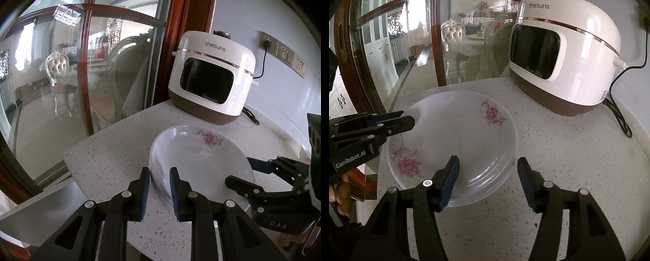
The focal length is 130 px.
From the camera, how far is the speckled counter located at x=559, y=163? -> 15.2 cm
Which of the two, the surface at x=491, y=237 or the top plate located at x=456, y=132, is further from the camera? -> the top plate located at x=456, y=132
Give me the range from the camera to the surface at x=467, y=110. -> 16.7 cm
Tell me if the surface at x=531, y=158 is nearer to the camera than 9.9 cm. -> nope
Need the camera-distance difference: the surface at x=530, y=153 minus the surface at x=444, y=188. -> 9.0 cm
